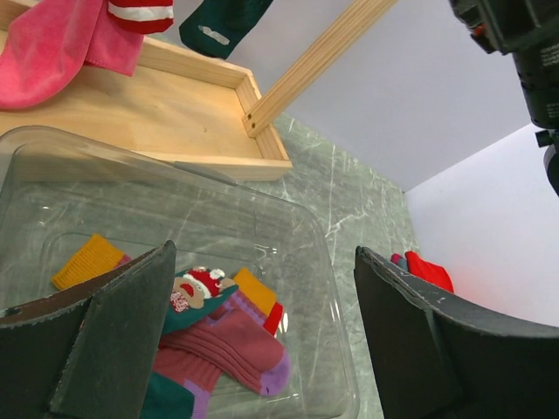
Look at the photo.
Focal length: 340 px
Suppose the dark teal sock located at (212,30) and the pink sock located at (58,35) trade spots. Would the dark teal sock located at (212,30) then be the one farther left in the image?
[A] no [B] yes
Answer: [B] yes
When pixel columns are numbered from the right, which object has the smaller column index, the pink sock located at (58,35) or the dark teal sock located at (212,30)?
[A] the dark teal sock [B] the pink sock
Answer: [A] the dark teal sock
